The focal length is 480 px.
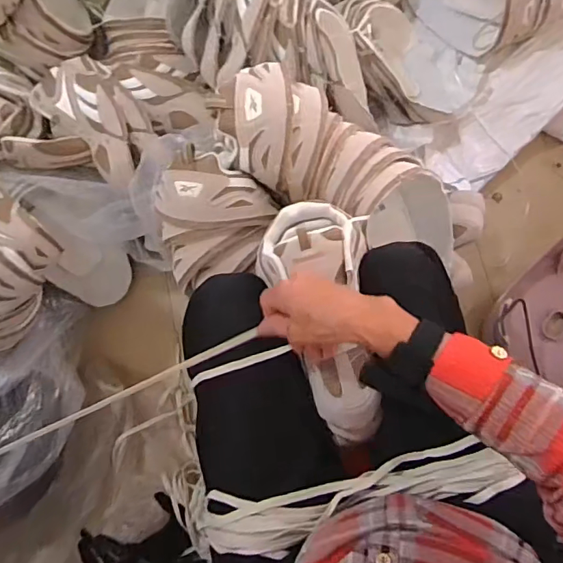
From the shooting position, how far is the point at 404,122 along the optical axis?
0.905m

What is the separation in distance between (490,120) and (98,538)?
1047mm

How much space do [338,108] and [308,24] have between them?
149 mm

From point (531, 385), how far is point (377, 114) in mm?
706

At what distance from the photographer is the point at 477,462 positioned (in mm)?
468

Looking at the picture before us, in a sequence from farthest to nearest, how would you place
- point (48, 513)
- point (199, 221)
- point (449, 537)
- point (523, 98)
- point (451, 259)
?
point (523, 98) > point (48, 513) > point (451, 259) > point (199, 221) > point (449, 537)

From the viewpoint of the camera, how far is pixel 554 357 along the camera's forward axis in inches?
34.24

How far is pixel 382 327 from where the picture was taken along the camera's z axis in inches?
15.63

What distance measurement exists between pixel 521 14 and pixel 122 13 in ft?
2.418

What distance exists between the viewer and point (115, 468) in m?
0.829

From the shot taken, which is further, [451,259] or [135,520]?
[135,520]

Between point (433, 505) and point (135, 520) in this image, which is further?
point (135, 520)

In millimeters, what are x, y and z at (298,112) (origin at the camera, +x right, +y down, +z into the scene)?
(21, -206, 575)

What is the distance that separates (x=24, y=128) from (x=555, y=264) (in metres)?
0.947

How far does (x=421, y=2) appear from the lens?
0.964 m

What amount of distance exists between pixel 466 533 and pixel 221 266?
39.8 cm

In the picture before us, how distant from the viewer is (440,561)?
38.9cm

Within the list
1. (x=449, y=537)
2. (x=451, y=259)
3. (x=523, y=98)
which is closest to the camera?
(x=449, y=537)

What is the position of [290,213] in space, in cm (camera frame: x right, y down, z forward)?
(1.1, -8.0, 55.5)

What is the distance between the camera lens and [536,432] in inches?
13.24

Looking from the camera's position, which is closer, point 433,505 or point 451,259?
point 433,505

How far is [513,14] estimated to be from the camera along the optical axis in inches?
32.45

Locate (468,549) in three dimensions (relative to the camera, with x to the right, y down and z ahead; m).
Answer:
(0.156, 0.223, 0.399)
